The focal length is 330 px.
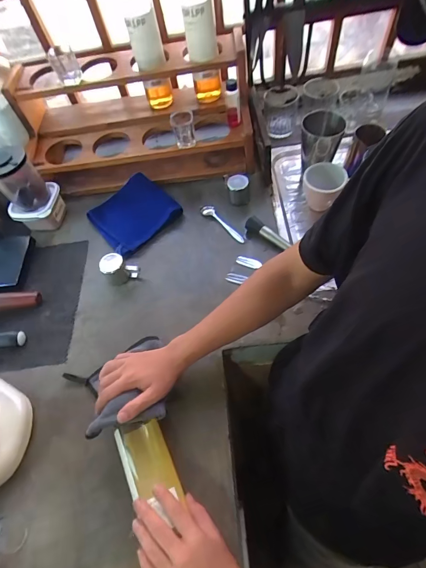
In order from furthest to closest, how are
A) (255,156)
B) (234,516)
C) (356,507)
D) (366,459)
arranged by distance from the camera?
(255,156), (234,516), (356,507), (366,459)

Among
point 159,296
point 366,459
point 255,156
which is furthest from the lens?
point 255,156

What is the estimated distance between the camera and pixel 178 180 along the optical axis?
0.794m

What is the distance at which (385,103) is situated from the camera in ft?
2.774

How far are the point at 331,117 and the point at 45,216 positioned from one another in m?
0.650

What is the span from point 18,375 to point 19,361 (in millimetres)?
25

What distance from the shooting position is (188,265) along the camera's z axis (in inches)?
27.16

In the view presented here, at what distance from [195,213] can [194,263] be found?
0.132 metres

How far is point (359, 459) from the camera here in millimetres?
296

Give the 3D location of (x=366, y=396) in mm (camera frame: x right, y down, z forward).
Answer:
(128, 94, 271)

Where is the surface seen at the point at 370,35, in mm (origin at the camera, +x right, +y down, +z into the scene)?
(378, -596, 781)

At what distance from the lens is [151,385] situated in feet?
1.575

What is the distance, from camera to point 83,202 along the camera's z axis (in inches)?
32.13

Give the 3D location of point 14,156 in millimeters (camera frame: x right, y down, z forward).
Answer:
(-392, -251, 641)

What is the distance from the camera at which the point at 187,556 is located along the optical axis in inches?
14.39

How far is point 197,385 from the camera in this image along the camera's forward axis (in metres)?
0.552

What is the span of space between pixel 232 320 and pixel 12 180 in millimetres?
536

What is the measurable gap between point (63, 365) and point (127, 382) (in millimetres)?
188

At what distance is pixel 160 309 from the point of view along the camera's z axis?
63.0 cm

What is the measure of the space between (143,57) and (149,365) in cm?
63.5

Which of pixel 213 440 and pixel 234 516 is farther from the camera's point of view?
pixel 213 440

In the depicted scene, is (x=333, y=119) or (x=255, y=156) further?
(x=255, y=156)

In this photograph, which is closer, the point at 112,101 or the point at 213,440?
the point at 213,440
